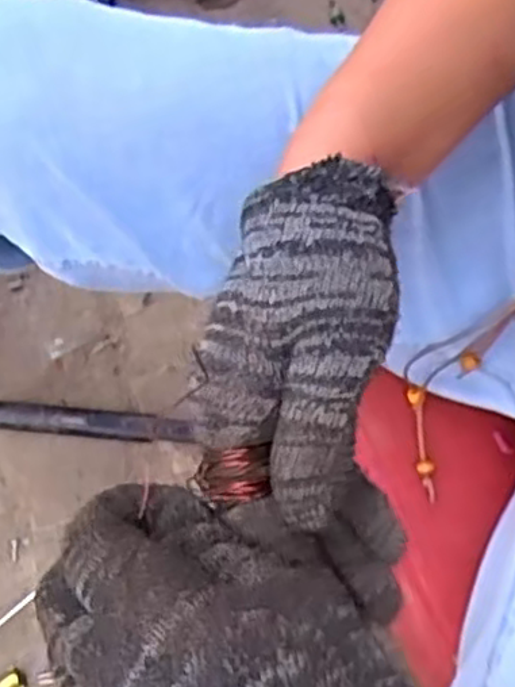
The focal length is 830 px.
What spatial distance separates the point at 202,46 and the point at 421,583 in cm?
33.8

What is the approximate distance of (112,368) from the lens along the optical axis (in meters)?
0.768

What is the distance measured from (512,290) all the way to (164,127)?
0.671 feet

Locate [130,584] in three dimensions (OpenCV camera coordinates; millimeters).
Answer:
(-36, 67, 238)

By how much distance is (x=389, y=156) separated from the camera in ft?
1.026

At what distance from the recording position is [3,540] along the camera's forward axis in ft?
2.331

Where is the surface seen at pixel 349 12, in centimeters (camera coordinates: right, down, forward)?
(10.1, -36.4, 90.6)

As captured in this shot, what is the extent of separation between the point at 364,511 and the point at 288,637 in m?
0.090

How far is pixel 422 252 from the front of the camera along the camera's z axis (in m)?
0.446

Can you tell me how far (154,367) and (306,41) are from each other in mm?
406

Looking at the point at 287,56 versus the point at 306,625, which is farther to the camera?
the point at 287,56

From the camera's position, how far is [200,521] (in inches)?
10.91

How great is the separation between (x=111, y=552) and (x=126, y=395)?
50.9 cm

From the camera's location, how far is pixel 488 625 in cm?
45.2

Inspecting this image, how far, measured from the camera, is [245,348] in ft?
0.902

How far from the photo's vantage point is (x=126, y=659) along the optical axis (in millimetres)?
234

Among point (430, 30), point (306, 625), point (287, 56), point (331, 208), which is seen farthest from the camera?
point (287, 56)

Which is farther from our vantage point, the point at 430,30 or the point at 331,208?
the point at 430,30

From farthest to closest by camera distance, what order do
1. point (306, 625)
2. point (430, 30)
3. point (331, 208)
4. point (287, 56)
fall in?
point (287, 56) > point (430, 30) > point (331, 208) > point (306, 625)

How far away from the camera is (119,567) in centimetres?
24.6

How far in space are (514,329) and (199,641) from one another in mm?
291

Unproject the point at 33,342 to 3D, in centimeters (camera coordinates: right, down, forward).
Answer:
(-21.3, -0.1, 77.7)
